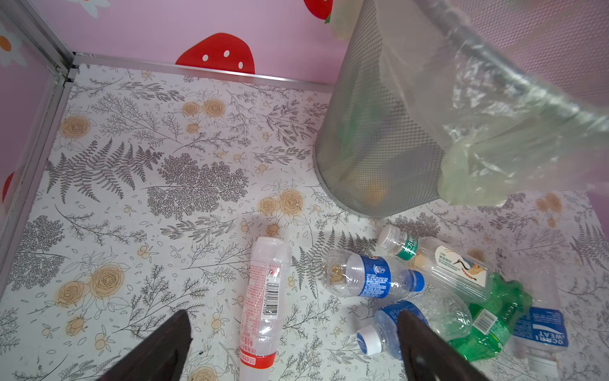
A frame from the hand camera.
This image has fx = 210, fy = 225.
Hooking the green bottle at (498, 314) and towing it rightward across the picture would take it which way, away from the centre or toward the centre?
[a] toward the centre [b] away from the centre
-> [b]
If the arm picks up the green bottle at (498, 314) and sets it down on the blue-labelled bottle at (356, 275), is its sideways motion in the image rightward?
[a] yes [b] no
-> [b]
